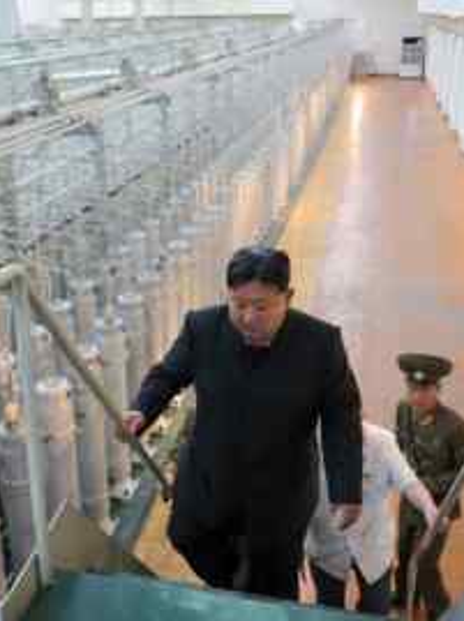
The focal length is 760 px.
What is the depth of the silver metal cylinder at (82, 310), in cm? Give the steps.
Opposite edges: (81, 278), (87, 340)
Physical span ≈ 29.3 cm
Apparent span = √((87 − 81)² + (340 − 278)²) = 62 px
Distance from the camera = focal length × physical span / apparent span = 760 × 29.3 / 62 = 359.2 cm
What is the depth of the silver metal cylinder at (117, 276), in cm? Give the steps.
Opposite edges: (112, 244), (112, 309)
Physical span ≈ 33.9 cm
Apparent span = 309 − 244 = 65 px
Distance from the camera = focal length × physical span / apparent span = 760 × 33.9 / 65 = 396.4 cm
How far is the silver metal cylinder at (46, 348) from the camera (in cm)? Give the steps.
Opposite edges: (37, 324), (46, 377)
Physical span ≈ 21.9 cm
Apparent span = √((46 − 37)² + (377 − 324)²) = 54 px
Distance from the camera = focal length × physical span / apparent span = 760 × 21.9 / 54 = 308.2 cm
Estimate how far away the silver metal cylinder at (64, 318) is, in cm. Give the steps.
Opposite edges: (57, 299), (73, 375)
Physical span ≈ 33.8 cm
Apparent span = √((73 − 57)² + (375 − 299)²) = 78 px
Distance from the camera = focal length × physical span / apparent span = 760 × 33.8 / 78 = 329.3 cm
